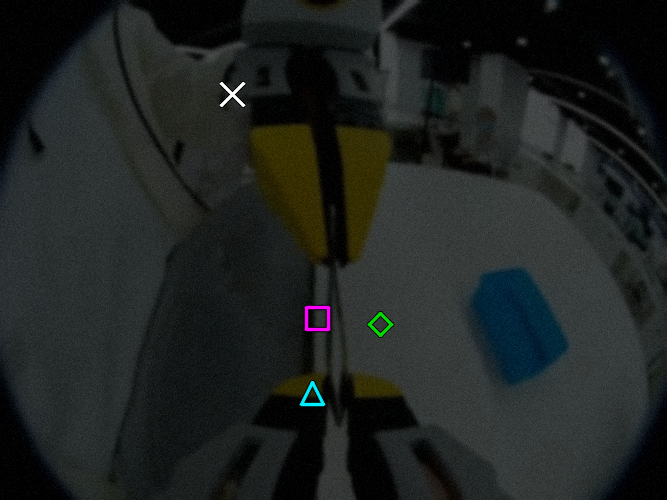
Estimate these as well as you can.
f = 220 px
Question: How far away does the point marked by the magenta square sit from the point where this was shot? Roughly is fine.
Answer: around 287 millimeters

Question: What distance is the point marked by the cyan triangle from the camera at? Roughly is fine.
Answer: around 82 millimeters

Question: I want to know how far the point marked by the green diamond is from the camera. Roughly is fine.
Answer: around 281 millimeters

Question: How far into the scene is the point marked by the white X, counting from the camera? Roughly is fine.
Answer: around 64 millimeters

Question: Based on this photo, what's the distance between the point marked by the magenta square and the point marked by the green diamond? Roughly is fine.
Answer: around 83 millimeters

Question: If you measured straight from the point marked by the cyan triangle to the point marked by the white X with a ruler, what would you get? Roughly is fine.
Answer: around 132 millimeters

